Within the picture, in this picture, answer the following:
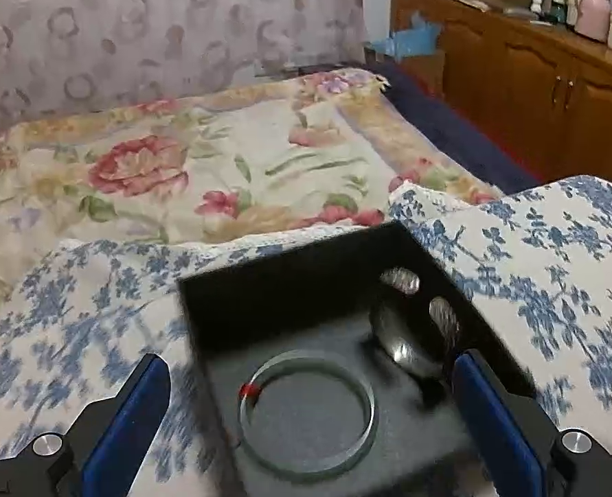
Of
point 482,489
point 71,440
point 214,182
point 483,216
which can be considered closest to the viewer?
point 71,440

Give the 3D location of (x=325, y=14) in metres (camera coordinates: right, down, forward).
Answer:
(0.094, -1.143, 1.835)

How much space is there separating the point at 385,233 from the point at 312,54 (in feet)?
6.50

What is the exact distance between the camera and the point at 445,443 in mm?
189

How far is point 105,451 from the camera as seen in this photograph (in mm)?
72

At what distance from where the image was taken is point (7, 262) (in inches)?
25.84

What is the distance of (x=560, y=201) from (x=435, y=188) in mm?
502

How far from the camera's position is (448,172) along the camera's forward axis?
2.888 feet

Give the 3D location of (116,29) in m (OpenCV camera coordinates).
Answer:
(-0.841, -0.966, 1.550)

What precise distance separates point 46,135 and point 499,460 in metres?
1.30

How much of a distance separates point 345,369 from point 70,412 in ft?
0.53

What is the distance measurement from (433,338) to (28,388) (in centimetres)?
24.2

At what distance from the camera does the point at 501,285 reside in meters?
0.27

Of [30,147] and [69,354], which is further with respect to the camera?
[30,147]

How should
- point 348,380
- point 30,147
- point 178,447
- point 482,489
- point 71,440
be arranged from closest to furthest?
1. point 71,440
2. point 482,489
3. point 178,447
4. point 348,380
5. point 30,147

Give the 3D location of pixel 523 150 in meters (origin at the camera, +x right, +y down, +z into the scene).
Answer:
(0.840, -0.379, 1.453)

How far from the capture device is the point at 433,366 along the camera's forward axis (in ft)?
0.68

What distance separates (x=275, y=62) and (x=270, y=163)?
1.24 m

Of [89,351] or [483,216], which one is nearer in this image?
[89,351]

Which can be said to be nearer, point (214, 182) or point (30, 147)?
point (214, 182)

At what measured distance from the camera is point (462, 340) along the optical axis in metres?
0.19

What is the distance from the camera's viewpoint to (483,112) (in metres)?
1.59

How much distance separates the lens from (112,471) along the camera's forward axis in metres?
0.07
